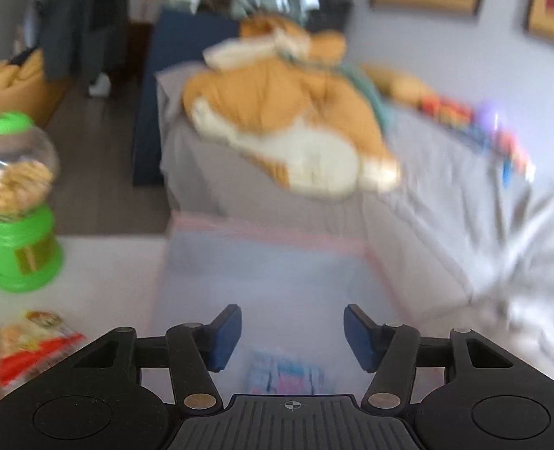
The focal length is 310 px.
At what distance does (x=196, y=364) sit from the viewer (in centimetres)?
7.5

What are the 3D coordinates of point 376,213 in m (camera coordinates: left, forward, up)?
(-0.250, 0.760, 0.031)

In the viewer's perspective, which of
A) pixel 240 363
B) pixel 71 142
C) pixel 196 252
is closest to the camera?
pixel 240 363

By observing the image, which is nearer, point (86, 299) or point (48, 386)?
point (48, 386)

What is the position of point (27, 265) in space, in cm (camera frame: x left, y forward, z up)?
(21.6, 20.3, -3.2)

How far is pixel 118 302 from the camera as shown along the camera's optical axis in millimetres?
238

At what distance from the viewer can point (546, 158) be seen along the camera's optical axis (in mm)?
711

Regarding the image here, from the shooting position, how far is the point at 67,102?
8.315 ft

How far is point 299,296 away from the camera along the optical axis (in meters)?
0.30

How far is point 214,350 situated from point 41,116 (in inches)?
61.31

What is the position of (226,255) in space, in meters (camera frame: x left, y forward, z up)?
(0.046, 0.285, -0.028)

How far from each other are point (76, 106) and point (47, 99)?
1878 mm

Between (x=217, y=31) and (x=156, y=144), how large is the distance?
61.4 cm

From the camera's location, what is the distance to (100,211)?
1226 mm

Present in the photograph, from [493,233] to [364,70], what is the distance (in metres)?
0.81

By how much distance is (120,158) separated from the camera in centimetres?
172.1

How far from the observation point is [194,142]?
956 millimetres

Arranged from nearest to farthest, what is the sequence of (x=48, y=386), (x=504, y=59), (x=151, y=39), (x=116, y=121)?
1. (x=48, y=386)
2. (x=504, y=59)
3. (x=151, y=39)
4. (x=116, y=121)

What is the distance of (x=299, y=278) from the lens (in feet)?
1.02

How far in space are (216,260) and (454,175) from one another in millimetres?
805

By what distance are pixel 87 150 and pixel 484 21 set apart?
2.24 m

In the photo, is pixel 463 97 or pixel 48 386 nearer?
pixel 48 386

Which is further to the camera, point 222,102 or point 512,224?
point 222,102
